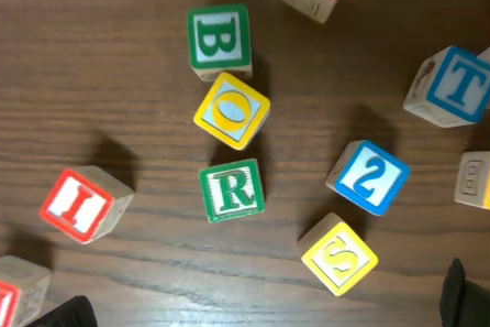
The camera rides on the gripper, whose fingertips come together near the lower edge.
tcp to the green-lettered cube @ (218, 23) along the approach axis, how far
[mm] Approximately 121 millimetres
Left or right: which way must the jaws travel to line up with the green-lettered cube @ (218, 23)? Left
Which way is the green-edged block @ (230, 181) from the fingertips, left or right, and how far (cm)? 1.7 centimetres to the left
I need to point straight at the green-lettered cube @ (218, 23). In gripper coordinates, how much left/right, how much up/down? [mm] 23 millimetres to the left and 73 millimetres up
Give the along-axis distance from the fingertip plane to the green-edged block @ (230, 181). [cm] Approximately 9.5 centimetres
